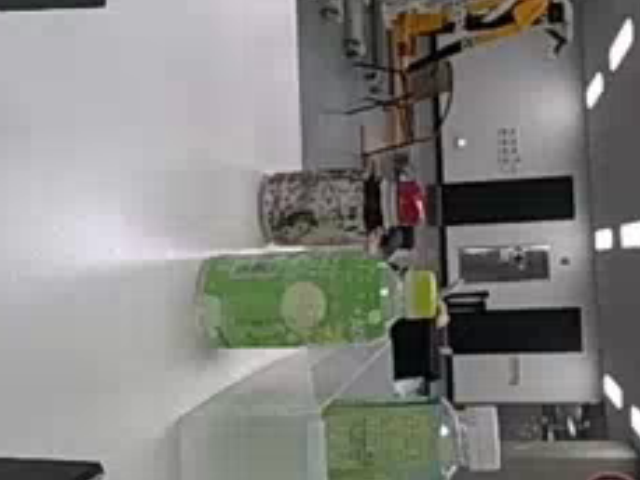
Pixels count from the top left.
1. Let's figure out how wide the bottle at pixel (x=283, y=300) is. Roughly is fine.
roughly 59 mm
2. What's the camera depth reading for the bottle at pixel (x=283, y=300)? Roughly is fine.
roughly 379 mm
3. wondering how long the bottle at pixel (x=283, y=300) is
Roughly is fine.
roughly 151 mm
